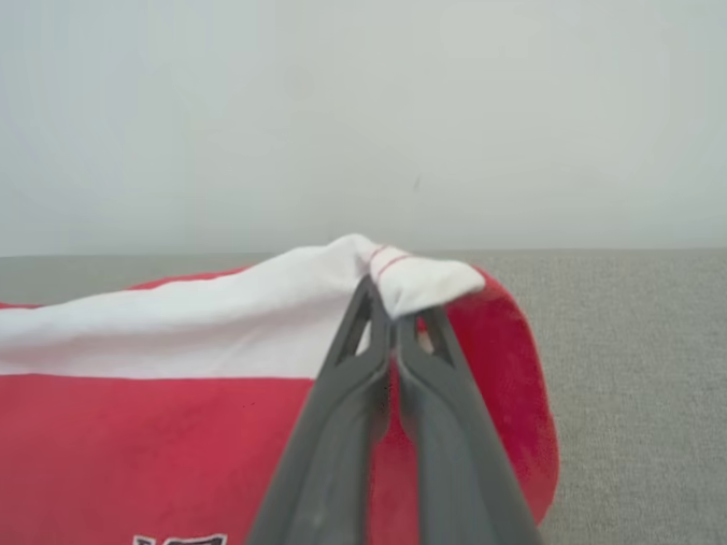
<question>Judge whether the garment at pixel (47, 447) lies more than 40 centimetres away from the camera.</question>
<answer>No.</answer>
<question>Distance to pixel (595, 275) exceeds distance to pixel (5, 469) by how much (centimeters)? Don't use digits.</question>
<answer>Nineteen centimetres.</answer>
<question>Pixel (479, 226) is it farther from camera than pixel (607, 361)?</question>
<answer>Yes.</answer>
